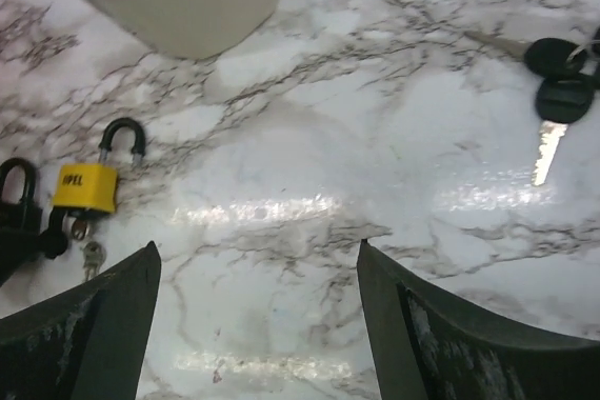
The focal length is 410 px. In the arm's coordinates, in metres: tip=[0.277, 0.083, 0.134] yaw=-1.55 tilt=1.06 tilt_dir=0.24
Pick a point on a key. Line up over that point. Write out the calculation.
Key: pixel (556, 96)
Going straight down, the gripper lands at: (333, 260)
Gap right in the picture ~ 0.129 m
Gap up in the picture ~ 0.086 m
Picture right, in the arm's axes = (cos(yaw), sin(yaw)) = (cos(-1.55), sin(-1.55)) = (0.021, -1.000)
Picture up, in the arm's axes = (-sin(yaw), cos(yaw)) = (1.000, 0.021)
Move = gap right * picture right + gap up * picture up = 0.129 * (0.021, -1.000) + 0.086 * (1.000, 0.021) = (0.089, -0.127) m
Target = tip + move = (0.277, 0.083) + (0.089, -0.127) = (0.366, -0.044) m
Length of the move = sqrt(0.089**2 + (-0.127)**2) = 0.155 m
Lined up before the move (within 0.02 m)? 0.155 >= 0.02, so no
